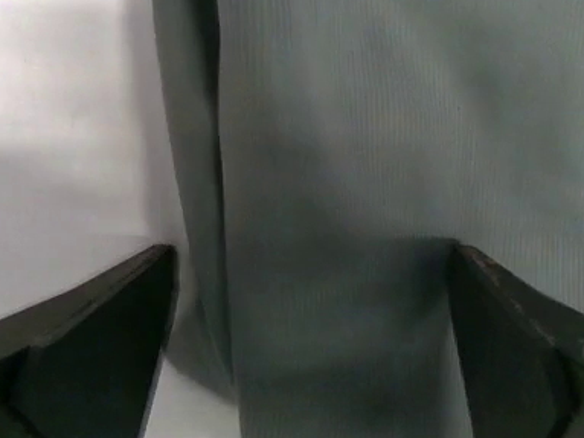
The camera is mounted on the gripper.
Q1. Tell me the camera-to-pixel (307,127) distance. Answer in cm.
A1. 12.8 centimetres, roughly.

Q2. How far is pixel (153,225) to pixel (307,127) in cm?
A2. Approximately 5.0 centimetres.

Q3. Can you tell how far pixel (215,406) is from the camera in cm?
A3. Pixel (215,406) sits about 17.6 centimetres away.

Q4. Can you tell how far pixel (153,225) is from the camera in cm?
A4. Roughly 15.2 centimetres from the viewpoint.

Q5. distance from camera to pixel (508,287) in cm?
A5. 10.9 centimetres from the camera.

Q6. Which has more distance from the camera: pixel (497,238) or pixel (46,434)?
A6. Pixel (497,238), by depth.

